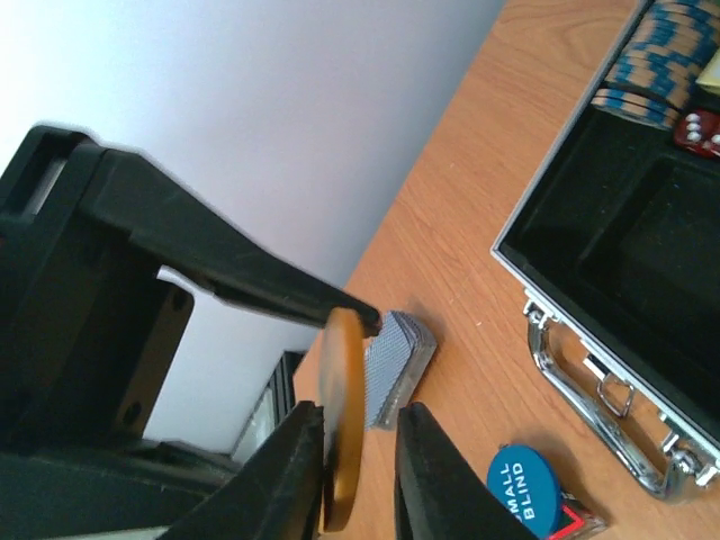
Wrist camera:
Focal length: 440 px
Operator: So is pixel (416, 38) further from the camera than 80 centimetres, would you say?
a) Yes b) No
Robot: b
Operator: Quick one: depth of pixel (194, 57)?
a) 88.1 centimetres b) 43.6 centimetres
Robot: b
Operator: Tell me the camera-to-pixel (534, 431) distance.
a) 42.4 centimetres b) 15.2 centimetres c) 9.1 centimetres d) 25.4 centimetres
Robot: d
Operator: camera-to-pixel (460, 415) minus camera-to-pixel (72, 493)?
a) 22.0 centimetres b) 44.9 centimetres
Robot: a
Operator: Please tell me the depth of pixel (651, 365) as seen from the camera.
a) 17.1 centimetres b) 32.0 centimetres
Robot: a
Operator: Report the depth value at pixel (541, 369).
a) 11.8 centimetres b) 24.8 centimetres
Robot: b
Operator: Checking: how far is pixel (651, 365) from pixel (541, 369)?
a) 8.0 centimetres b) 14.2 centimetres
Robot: a
